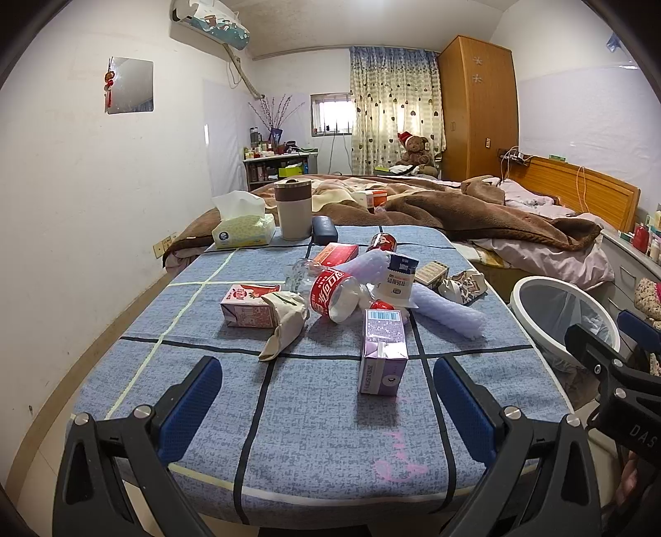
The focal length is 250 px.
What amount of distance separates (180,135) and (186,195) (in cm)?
46.1

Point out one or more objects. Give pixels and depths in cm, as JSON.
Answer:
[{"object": "red label", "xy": [335, 291], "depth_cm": 28.0}, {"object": "table", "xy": [314, 437], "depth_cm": 18.0}, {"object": "brown blanket", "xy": [474, 215], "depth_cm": 74.7}, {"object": "pink carton", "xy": [248, 307], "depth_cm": 29.4}, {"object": "purple milk carton", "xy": [381, 350], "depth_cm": 19.8}]

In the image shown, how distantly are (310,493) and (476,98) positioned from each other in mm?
2524

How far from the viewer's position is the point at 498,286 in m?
0.74

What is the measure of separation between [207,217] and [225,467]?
92.3cm

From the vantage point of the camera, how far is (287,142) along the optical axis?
7.840 feet

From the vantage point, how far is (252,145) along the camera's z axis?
2.44 meters

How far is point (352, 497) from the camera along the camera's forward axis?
13.2 cm

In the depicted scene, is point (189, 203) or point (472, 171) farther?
point (472, 171)

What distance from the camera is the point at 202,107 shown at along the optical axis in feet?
4.89

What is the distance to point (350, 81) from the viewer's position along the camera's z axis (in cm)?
214.4

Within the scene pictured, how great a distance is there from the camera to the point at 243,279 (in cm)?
41.7

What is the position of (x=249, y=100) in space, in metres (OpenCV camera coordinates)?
(-0.862, -2.059, 2.192)

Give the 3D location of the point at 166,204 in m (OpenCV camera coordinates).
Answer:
(-1.046, -0.525, 1.368)

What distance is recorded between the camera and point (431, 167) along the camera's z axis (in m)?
2.33

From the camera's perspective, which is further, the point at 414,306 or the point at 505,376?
the point at 414,306

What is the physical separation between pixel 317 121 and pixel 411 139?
1067mm

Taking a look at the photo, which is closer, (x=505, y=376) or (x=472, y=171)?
(x=505, y=376)
